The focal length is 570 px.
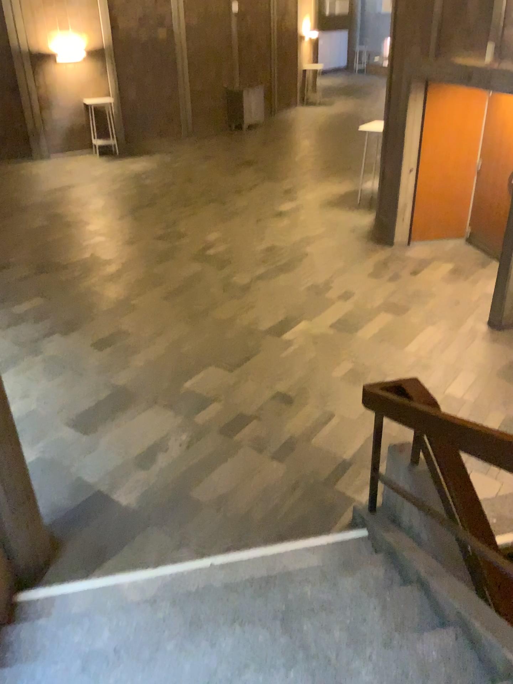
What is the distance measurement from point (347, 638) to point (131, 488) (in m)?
1.95

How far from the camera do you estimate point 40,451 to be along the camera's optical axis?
4160 mm

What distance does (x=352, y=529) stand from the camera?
3404 mm

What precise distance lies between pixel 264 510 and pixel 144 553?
0.79m

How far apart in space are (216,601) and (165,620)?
10.2 inches

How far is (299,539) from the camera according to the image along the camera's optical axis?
133 inches

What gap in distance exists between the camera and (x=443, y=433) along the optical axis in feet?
7.34

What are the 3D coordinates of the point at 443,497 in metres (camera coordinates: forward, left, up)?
(3.02, -1.00, -0.86)

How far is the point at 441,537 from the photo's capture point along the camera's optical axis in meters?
3.00

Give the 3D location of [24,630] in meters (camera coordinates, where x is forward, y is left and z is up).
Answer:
(2.69, 1.10, -1.40)

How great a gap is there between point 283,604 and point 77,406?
265 centimetres

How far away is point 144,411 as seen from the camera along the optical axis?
4.59 m

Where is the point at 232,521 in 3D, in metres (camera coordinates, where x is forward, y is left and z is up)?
(3.55, 0.14, -1.16)

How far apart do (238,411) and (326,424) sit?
71cm

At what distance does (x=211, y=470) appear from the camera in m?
3.96

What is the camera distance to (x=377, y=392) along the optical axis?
3.08 m

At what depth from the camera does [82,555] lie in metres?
3.27

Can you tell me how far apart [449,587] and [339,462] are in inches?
62.4
